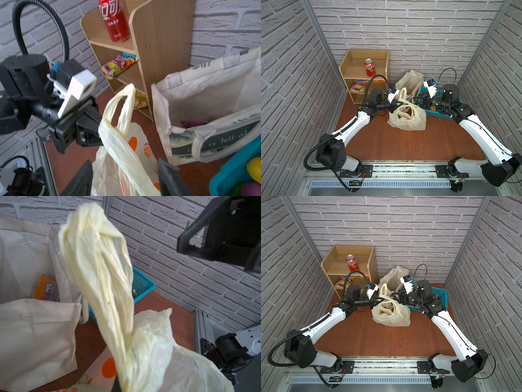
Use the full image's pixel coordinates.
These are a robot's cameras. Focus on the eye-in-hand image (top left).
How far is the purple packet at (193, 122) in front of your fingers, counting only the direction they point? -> 19.9 centimetres
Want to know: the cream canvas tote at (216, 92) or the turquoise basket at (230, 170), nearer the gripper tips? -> the turquoise basket
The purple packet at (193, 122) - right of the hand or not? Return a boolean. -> true
